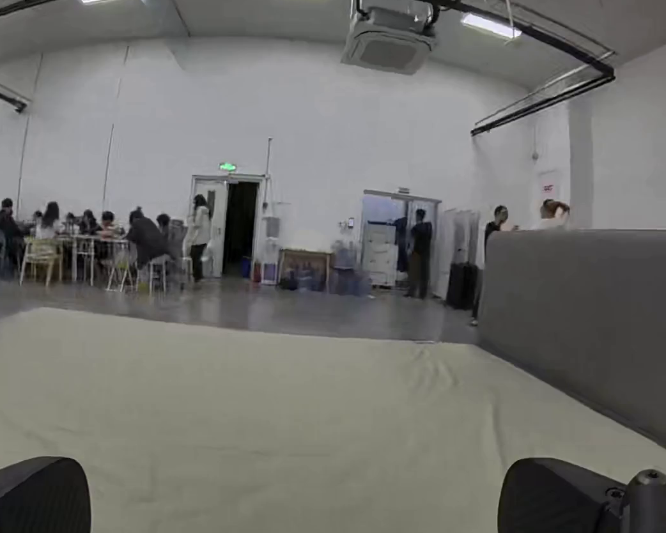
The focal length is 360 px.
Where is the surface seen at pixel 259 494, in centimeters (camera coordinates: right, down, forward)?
(-10.0, 33.5, 45.7)

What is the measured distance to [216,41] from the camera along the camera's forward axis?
668.1cm

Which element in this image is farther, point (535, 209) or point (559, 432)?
point (535, 209)

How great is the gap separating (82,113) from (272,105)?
14.078 ft

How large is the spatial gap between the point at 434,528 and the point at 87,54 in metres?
9.71

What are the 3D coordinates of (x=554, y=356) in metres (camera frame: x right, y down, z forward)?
(0.736, 0.284, 1.043)

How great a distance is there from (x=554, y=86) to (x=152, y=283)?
9012mm

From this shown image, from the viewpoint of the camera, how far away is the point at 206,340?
1219 mm

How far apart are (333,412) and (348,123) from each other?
7320 millimetres

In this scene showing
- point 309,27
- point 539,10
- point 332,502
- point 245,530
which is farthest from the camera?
point 309,27

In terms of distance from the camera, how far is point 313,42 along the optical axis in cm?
701.3

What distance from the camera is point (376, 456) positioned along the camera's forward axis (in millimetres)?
608

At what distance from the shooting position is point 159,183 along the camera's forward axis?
22.175 ft

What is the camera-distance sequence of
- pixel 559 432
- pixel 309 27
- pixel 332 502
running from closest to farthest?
pixel 332 502 < pixel 559 432 < pixel 309 27

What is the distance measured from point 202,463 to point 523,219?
355.54 inches

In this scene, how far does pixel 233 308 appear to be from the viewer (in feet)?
15.24

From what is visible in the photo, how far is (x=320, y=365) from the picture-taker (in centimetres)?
111.1

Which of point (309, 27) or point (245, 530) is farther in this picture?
point (309, 27)

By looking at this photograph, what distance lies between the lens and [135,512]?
35.7 cm

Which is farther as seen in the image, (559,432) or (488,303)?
(488,303)

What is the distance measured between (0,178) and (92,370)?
360.39 inches

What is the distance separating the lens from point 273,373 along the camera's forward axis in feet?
3.22

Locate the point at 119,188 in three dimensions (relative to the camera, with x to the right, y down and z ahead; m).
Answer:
(-4.395, -1.695, 6.607)
